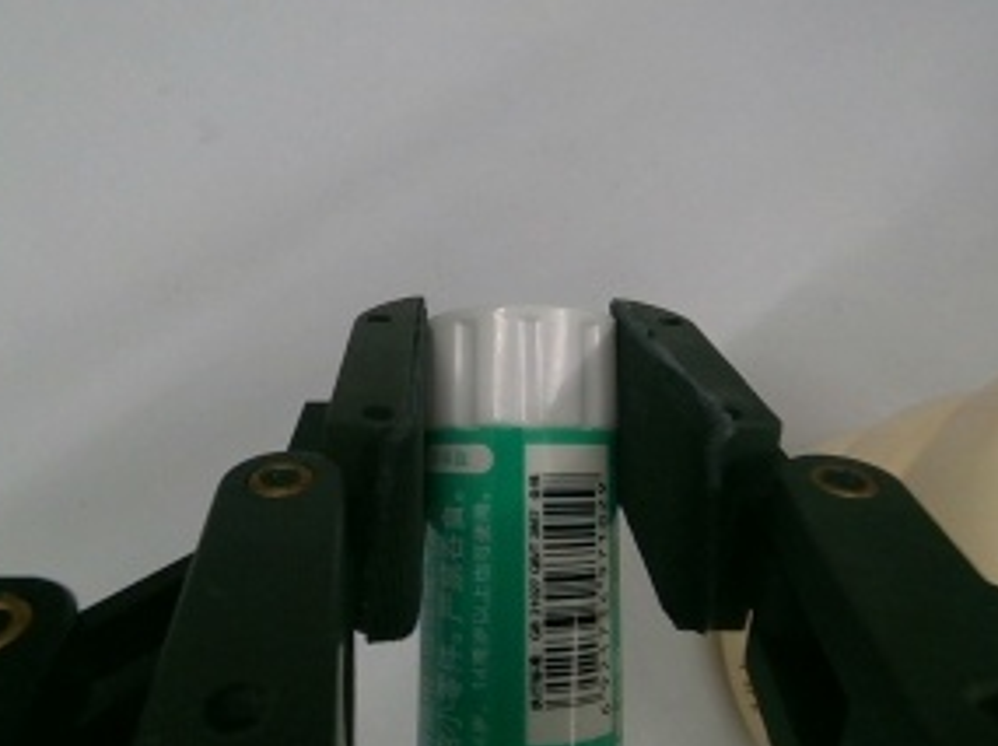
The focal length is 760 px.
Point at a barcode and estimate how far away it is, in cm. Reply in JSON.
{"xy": [572, 667], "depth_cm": 8.2}
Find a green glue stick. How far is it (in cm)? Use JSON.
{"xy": [520, 625], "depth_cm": 8.2}
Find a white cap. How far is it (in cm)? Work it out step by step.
Pixel: (523, 358)
Edge pixels: (435, 365), (614, 365)
Size in pixels = 614 - 435 = 179 px
Actual size ~ 2.2 cm
Distance from the camera = focal length * actual size / size in pixels = 760 * 2.2 / 179 = 9.3 cm
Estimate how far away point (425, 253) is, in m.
0.22
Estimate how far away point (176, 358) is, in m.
0.20
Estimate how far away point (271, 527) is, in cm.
6.7
